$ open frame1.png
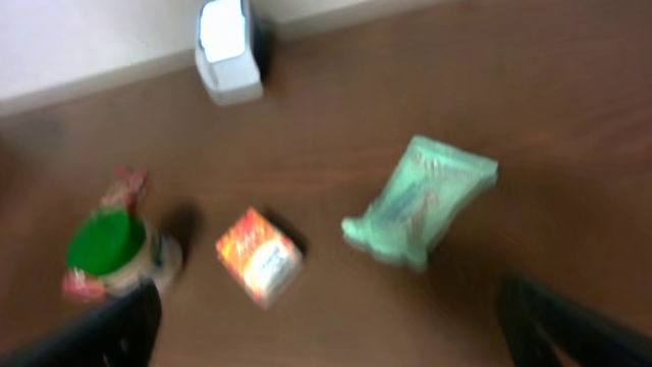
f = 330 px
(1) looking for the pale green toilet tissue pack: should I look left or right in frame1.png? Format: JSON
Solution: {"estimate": "right"}
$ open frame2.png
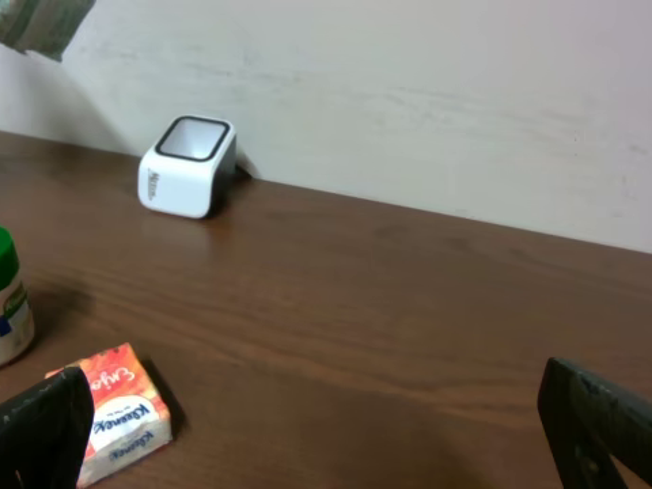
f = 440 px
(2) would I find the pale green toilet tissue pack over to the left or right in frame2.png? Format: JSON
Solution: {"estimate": "left"}
